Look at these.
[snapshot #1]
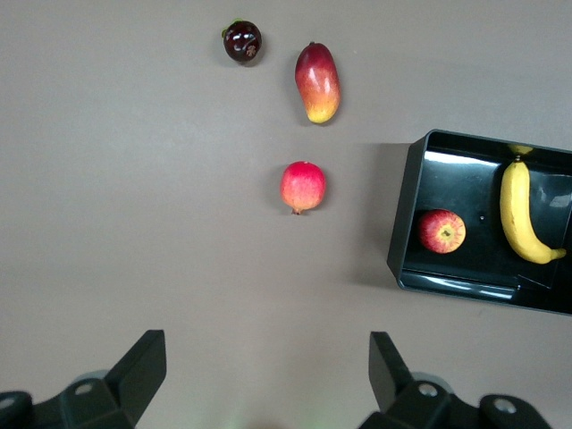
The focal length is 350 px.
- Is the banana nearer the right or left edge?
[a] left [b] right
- b
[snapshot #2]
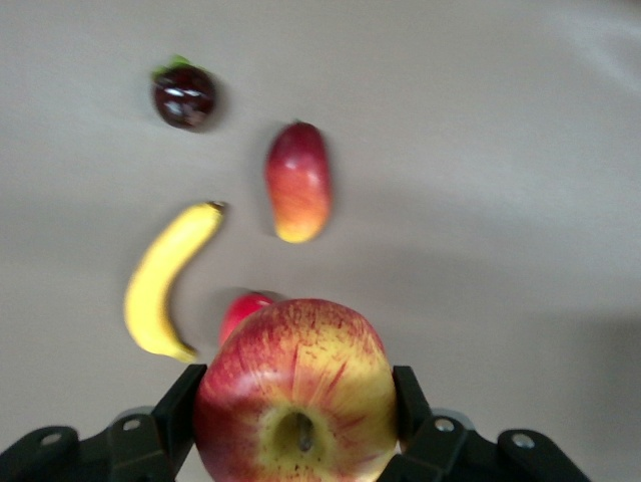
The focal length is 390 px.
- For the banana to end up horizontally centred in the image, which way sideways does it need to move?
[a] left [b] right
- b
